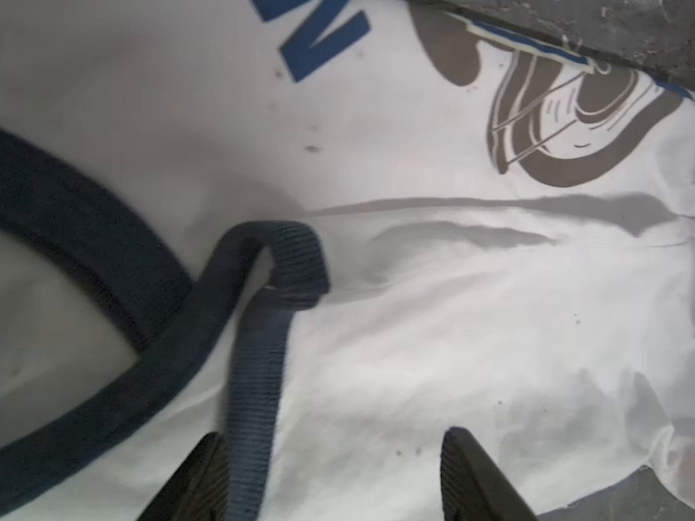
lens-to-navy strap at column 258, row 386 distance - 12.3 centimetres
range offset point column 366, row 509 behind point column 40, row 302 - 4.4 centimetres
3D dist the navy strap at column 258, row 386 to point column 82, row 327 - 5.0 centimetres
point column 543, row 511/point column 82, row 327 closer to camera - point column 82, row 327
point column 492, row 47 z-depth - 15.0 centimetres
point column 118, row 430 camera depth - 10.5 centimetres
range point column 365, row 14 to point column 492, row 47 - 5.3 centimetres
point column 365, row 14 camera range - 12.6 centimetres
